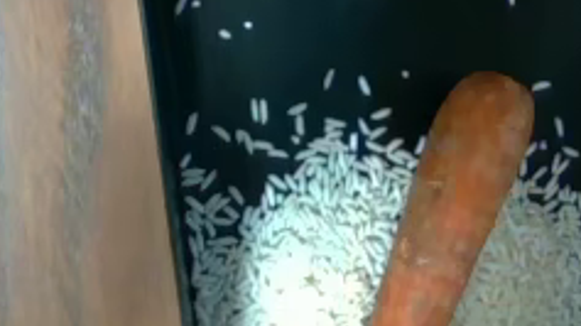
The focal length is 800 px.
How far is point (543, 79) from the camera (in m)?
0.257
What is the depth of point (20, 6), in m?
0.220
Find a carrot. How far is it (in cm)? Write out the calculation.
Location: (481, 133)
Edge pixels: (389, 268), (461, 293)
Apparent size = √((461 − 389)² + (293 − 268)²) = 76 px
Physical size ≈ 2.1 cm
Depth = focal length × physical size ÷ apparent size = 800 × 2.1 ÷ 76 = 22.1 cm
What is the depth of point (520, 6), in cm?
25.2
